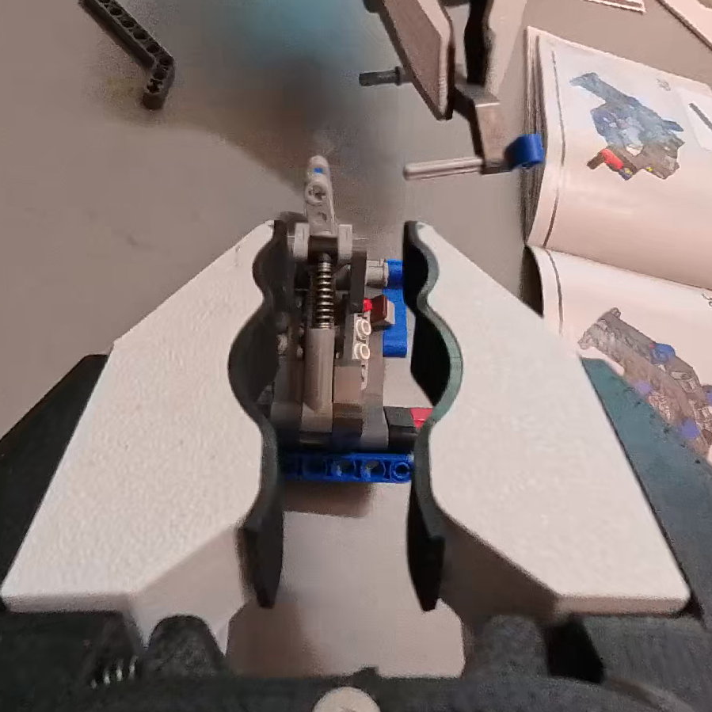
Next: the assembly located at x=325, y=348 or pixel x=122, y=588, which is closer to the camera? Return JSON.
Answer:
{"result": "pixel x=122, y=588"}
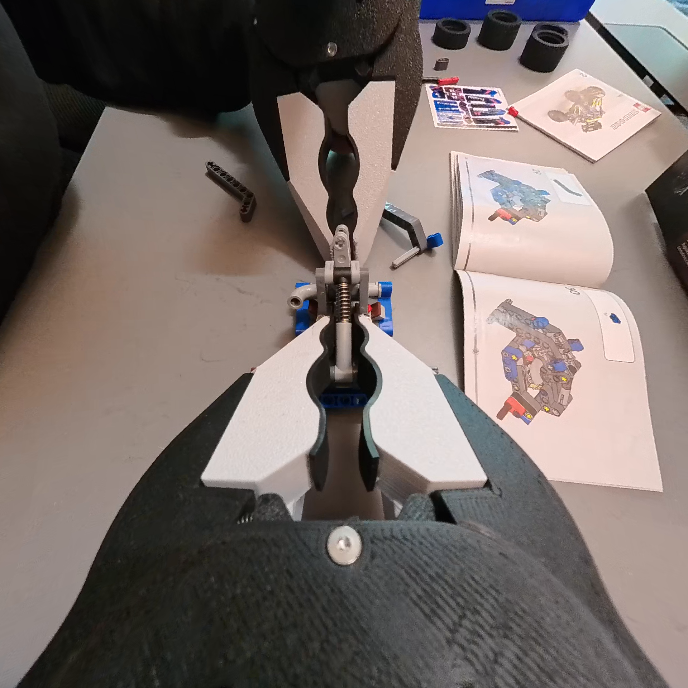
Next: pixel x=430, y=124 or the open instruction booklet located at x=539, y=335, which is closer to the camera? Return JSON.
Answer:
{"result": "open instruction booklet located at x=539, y=335"}
